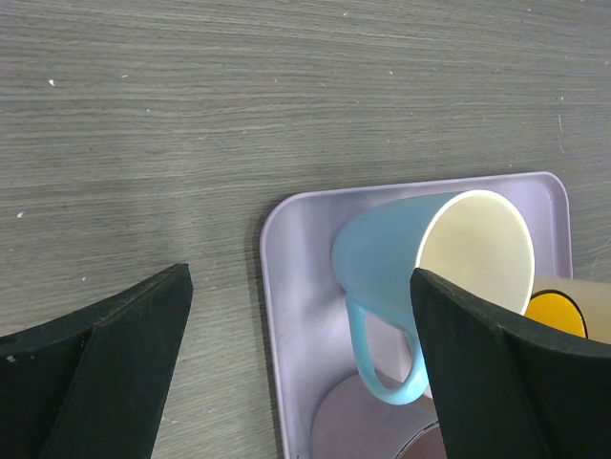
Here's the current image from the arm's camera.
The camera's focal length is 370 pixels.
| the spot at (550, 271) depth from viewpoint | 36.1 centimetres |
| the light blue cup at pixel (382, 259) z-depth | 19.3 centimetres |
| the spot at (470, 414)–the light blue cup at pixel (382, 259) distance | 10.3 centimetres |
